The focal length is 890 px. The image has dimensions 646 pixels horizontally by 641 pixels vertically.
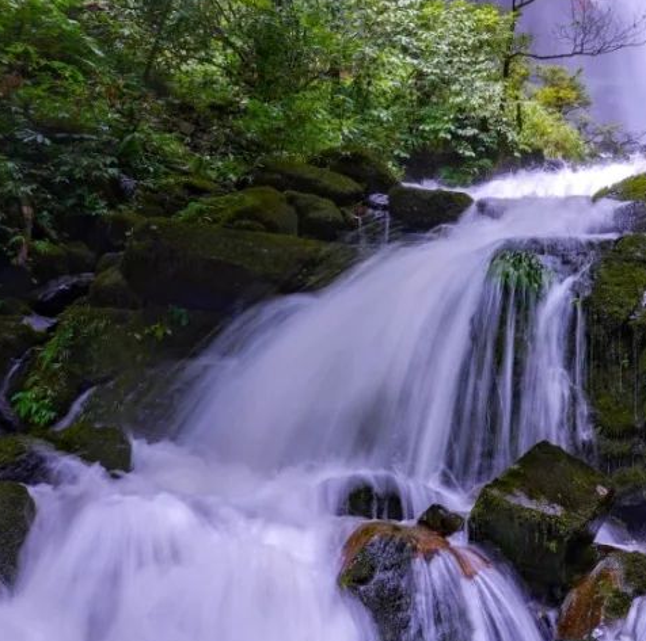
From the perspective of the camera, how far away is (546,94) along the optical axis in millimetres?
21151

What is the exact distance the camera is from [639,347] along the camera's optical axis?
7628 mm

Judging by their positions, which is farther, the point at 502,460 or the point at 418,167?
the point at 418,167

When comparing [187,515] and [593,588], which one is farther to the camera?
[187,515]

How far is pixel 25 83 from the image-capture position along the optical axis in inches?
472

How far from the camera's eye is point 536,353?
8.24 m

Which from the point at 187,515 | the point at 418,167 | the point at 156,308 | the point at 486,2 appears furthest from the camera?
the point at 486,2

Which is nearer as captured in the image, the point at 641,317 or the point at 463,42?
the point at 641,317

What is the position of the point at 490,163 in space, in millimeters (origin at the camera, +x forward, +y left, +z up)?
(17083, -3234, 2971)

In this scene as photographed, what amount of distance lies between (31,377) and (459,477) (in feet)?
13.7

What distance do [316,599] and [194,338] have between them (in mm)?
4413

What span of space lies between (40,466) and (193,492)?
3.95ft

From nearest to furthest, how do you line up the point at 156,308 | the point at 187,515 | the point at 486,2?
the point at 187,515
the point at 156,308
the point at 486,2

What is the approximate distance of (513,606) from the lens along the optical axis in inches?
224

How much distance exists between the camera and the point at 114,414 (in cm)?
886

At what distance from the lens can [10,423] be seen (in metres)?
8.75

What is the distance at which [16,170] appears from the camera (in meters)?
10.4

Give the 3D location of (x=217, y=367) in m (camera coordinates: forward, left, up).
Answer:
(9.45, 1.03, -0.52)

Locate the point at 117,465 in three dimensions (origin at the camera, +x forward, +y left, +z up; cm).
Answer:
(785, 170, -126)

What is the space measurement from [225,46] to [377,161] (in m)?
2.68

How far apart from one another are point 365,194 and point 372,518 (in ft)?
24.1

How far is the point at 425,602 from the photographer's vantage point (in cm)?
567

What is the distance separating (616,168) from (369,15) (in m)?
5.27
